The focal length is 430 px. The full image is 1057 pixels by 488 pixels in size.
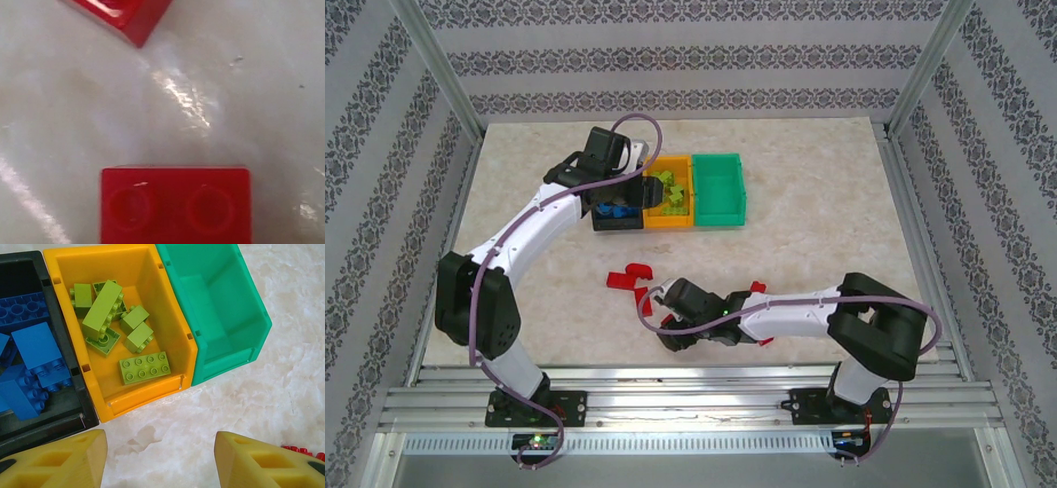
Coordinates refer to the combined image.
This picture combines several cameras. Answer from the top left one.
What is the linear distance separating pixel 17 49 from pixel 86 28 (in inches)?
0.80

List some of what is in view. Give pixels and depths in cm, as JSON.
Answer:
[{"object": "red brick", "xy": [177, 242], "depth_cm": 8.6}]

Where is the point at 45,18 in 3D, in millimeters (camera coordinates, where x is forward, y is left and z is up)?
(116, 32, 28)

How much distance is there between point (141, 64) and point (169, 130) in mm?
19

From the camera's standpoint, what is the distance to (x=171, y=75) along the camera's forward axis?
0.356 feet

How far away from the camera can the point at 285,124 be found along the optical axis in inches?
4.05

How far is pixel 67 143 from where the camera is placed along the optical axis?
11.2 cm

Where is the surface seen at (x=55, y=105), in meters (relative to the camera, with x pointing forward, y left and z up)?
(0.113, 0.029, 0.005)

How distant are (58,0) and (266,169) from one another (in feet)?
0.23

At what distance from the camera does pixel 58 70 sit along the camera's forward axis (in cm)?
11.4

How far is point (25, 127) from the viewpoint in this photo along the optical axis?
11.5 cm

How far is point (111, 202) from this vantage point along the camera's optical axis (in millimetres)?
88

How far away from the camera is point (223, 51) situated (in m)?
0.11

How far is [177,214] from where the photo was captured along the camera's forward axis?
0.284 ft

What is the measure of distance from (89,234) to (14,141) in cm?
3.2
